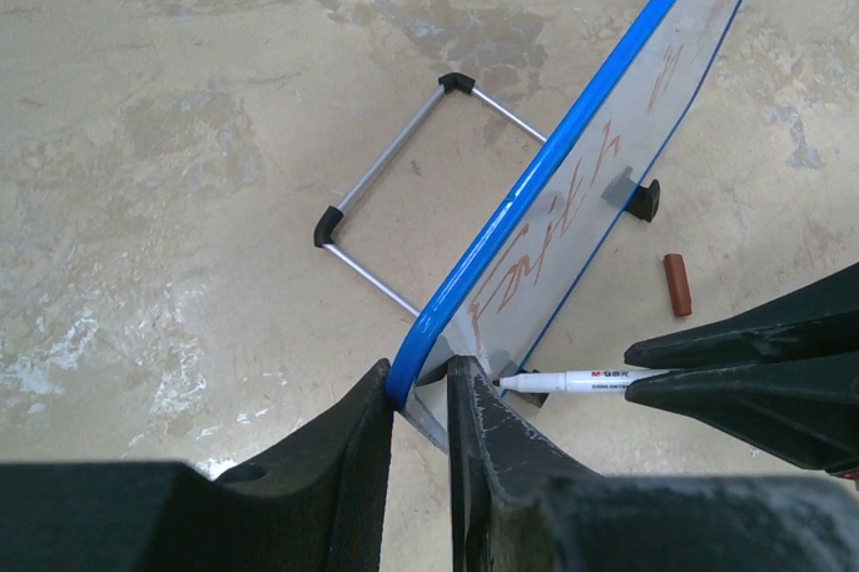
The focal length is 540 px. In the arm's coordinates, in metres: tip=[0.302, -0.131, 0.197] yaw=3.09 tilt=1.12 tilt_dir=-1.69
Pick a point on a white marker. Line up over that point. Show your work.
White marker: pixel (591, 384)
Going straight down, the gripper lands at: (428, 364)
Offset right in the picture: about 0.071 m
Offset up in the picture: about 0.001 m
Picture right, in the arm's axes = (cos(yaw), sin(yaw)) = (cos(3.09), sin(3.09)) = (-0.999, 0.052)
Picture up, in the arm's axes = (-sin(yaw), cos(yaw)) = (-0.052, -0.999)
Move = offset right * picture right + offset up * picture up = 0.071 * (-0.999, 0.052) + 0.001 * (-0.052, -0.999) = (-0.071, 0.003) m
New position = tip + move = (0.302, -0.131) + (-0.071, 0.003) = (0.231, -0.128) m
Distance to move = sqrt((-0.071)^2 + 0.003^2) = 0.071 m
Lined up already (within 0.02 m)? 0.071 >= 0.02, so no
